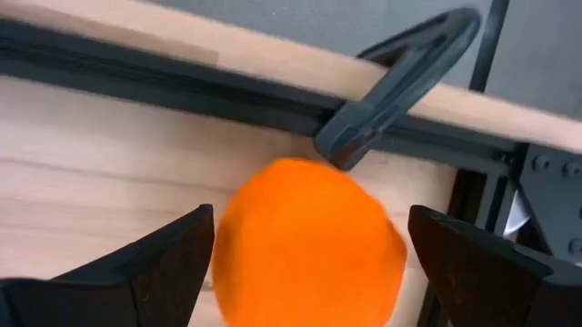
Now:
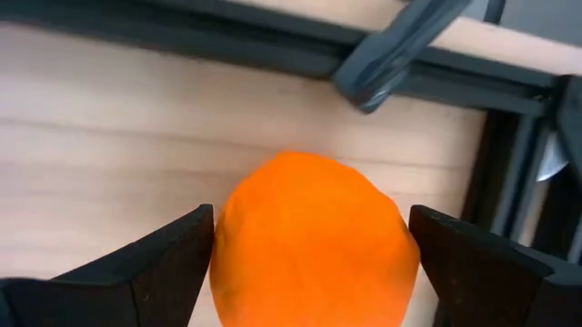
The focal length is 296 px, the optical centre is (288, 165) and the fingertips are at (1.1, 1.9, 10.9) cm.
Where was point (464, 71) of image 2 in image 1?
[435, 136]
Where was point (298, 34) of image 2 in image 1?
[284, 98]
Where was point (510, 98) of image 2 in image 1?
[478, 159]
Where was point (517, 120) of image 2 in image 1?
[485, 179]
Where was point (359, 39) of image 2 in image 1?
[339, 105]
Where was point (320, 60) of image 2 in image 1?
[303, 121]
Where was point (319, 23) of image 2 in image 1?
[302, 91]
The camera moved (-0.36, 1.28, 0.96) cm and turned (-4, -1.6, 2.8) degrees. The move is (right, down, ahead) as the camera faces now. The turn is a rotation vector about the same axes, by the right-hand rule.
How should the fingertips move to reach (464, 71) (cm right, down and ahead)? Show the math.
Match in image 1: (435, 136)
Lens distortion: small
Without the rotation = (435, 136) rotated by (4, 1.6, -2.8) degrees = (445, 107)
Disparity in y = 107 − 71 = 36 px
Pixels from centre = 107 − 165 = -58 px
Depth = (focal length × move down − pixels from centre × move ahead) / disparity = (296 × 1.28 − (-58) × 0.96) / 36 = (378.88 − (-55.68)) / 36 = 434.56 / 36 = 12.1 cm
Right of the camera = (x − centre x) × depth / focal length = (464 − 288) × 12.1 / 296 = 7.2 cm
Down from the camera = (y − centre y) × depth / focal length = (71 − 165) × 12.1 / 296 = -3.8 cm
Offset = (right, down, depth) − fingertips = (7.2, -3.8, 12.1) − (1.1, 1.9, 10.9) = (6.1, -5.7, 1.2) cm
Between the fingers? no
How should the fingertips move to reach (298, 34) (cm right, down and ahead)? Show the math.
Match in image 1: (284, 98)
Lens distortion: small
Without the rotation = (284, 98) rotated by (4, 1.6, -2.8) degrees = (288, 76)
Disparity in y = 76 − 34 = 42 px
Pixels from centre = 76 − 165 = -89 px
Depth = (focal length × move down − pixels from centre × move ahead) / disparity = (296 × 1.28 − (-89) × 0.96) / 42 = (378.88 − (-85.44)) / 42 = 464.32 / 42 = 11.1 cm
Right of the camera = (x − centre x) × depth / focal length = (298 − 288) × 11.1 / 296 = 0.4 cm
Down from the camera = (y − centre y) × depth / focal length = (34 − 165) × 11.1 / 296 = -4.9 cm
Offset = (right, down, depth) − fingertips = (0.4, -4.9, 11.1) − (1.1, 1.9, 10.9) = (-0.7, -6.8, 0.2) cm
Between the fingers? no
